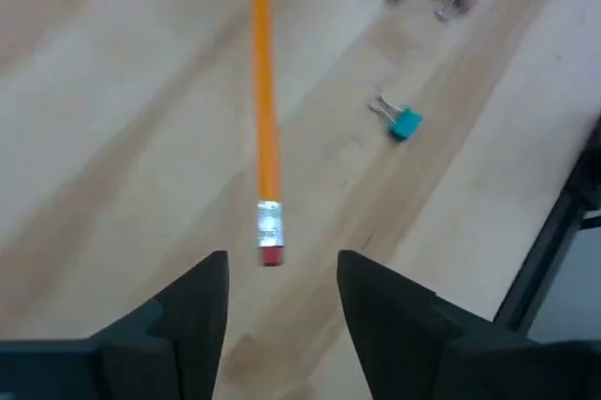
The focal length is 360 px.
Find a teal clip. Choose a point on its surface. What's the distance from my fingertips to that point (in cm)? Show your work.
Where the fingertips would meet: at (284, 266), depth ≈ 11.0 cm
Teal clip: at (405, 120), depth ≈ 17.1 cm
Forward = object depth - fingertip depth = 17.1 - 11.0 = 6.1 cm
Right of the fingertips ≈ 6.4 cm
Down from the fingertips ≈ -5.9 cm
Distance = √(forward² + right² + down²) = √(6.1² + 6.4² + (-5.9)²) = 10.6 cm
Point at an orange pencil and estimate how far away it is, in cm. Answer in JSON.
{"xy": [264, 33], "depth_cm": 16.1}
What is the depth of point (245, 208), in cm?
15.1
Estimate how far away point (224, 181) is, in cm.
15.0
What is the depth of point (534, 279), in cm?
18.3
